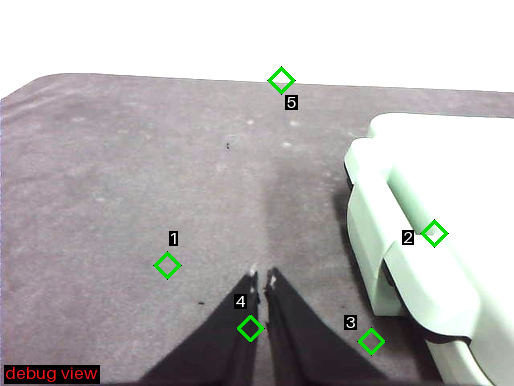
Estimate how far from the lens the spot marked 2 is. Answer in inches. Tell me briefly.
Relative to the camera, the spot marked 2 sits at a depth of 8.1in.
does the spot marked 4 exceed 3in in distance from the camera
Yep
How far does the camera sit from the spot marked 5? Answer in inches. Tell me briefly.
The spot marked 5 appears at a camera distance of 27.2in.
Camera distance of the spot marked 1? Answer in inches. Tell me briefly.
The distance from the camera to the spot marked 1 is 11.2in.
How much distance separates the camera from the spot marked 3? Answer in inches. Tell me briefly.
In camera coordinates, the spot marked 3 has a depth of 9.4in.
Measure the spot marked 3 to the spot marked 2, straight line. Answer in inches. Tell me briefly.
The distance separating the spot marked 3 and the spot marked 2 is roughly 3.3in.
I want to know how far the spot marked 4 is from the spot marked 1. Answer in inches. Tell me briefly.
As the crow flies, the spot marked 4 to the spot marked 1 is 7.8in.
